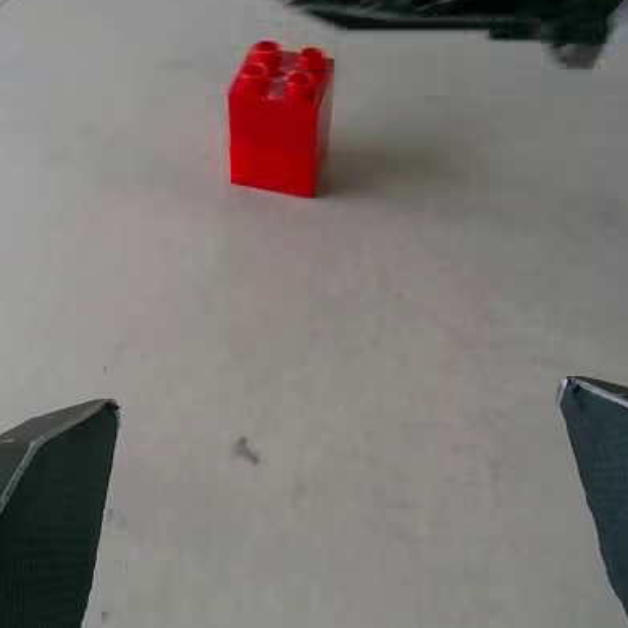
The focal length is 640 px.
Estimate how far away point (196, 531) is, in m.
0.162
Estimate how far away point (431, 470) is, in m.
0.173
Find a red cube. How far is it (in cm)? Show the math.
Pixel: (280, 92)
Endpoints: (268, 189), (287, 52)
Apparent size = sqrt((287 - 268)^2 + (189 - 52)^2) = 138 px
Physical size ≈ 4.8 cm
Depth = focal length * physical size / apparent size = 640 * 4.8 / 138 = 22.3 cm
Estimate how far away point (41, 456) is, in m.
0.075
